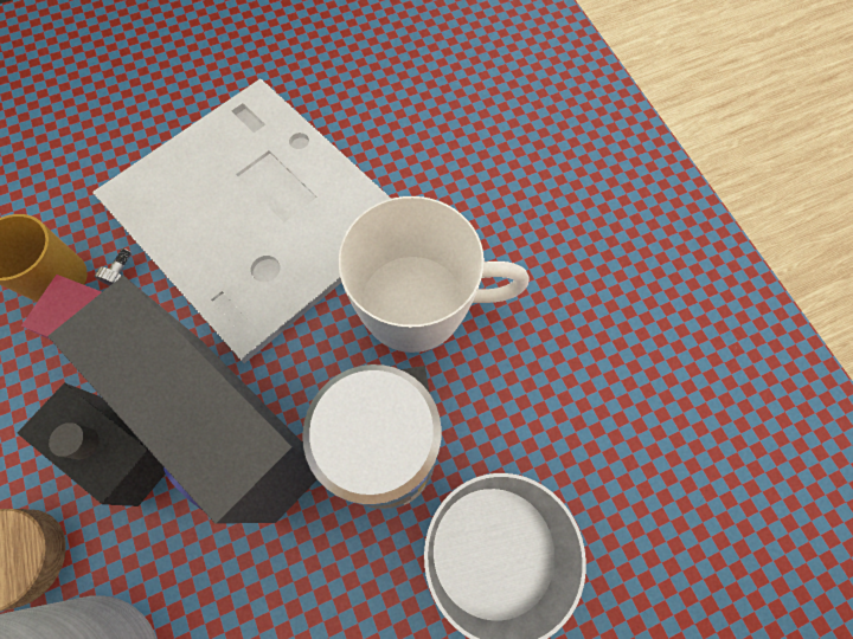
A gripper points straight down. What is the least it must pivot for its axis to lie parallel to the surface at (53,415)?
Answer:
90°
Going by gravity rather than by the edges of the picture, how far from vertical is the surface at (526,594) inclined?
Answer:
90°
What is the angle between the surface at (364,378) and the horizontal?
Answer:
1°
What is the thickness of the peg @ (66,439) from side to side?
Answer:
19 millimetres
